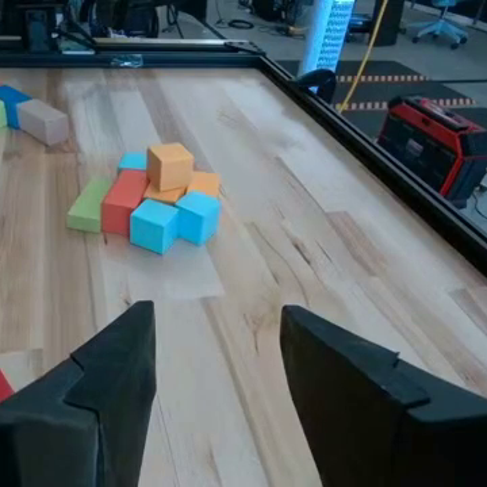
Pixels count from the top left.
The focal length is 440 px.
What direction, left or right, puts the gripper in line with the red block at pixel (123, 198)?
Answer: Left, no doubt.
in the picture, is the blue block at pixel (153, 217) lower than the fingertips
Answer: No.
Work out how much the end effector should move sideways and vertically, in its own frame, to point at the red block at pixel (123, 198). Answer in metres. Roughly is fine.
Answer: The gripper should go 0.06 metres left and 0.03 metres down.
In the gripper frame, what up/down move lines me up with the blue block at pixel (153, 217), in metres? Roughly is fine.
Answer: Move 0.04 metres down.
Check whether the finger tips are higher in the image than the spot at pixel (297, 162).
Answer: No.
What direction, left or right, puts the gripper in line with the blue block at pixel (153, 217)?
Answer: Left, no doubt.
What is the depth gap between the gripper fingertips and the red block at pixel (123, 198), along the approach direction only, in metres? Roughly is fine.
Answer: 0.26 metres along the approach axis.
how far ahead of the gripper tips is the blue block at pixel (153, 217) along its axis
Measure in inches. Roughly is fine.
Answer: About 9 inches, forward only.
